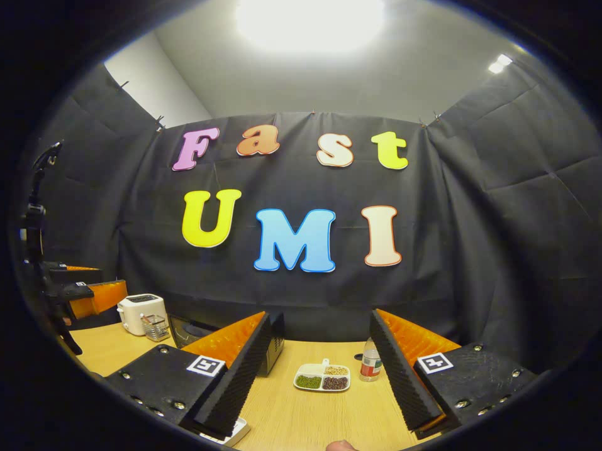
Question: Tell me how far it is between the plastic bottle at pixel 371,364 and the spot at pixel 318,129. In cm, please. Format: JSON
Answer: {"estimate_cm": 116.1}

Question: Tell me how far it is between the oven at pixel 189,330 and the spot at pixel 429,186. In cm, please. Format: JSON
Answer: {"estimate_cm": 113.1}

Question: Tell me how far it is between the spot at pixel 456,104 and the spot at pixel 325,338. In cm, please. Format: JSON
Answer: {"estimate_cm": 147.0}

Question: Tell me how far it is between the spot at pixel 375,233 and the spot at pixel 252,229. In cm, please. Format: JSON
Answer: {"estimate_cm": 51.5}

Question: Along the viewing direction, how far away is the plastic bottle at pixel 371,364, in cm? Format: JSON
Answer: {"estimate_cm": 36.1}

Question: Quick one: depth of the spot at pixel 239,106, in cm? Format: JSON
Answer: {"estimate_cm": 212.5}

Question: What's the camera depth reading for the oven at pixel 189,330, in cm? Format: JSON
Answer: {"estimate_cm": 41.7}

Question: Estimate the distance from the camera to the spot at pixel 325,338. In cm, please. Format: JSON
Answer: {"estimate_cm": 68.0}

